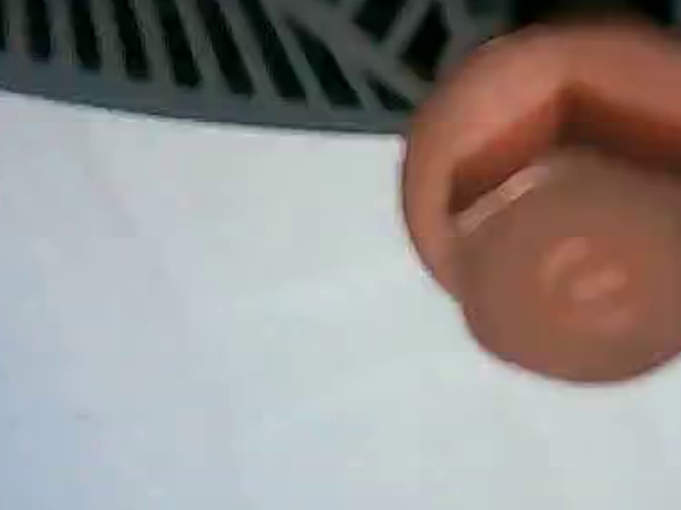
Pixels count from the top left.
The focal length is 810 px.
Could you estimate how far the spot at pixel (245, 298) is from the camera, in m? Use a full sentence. The spot at pixel (245, 298) has a depth from the camera of 0.249 m.
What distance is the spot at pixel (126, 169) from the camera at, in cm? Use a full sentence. The distance from the camera to the spot at pixel (126, 169) is 26.2 cm.
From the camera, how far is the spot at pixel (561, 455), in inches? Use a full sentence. The camera sees the spot at pixel (561, 455) at a depth of 9.5 in.
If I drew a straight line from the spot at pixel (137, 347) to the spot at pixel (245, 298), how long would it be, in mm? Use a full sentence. The spot at pixel (245, 298) lies at a distance from the spot at pixel (137, 347) of about 35 mm.
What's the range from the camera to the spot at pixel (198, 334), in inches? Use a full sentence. Along the camera's viewing axis, the spot at pixel (198, 334) is 9.5 in out.
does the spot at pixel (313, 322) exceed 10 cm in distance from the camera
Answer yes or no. yes
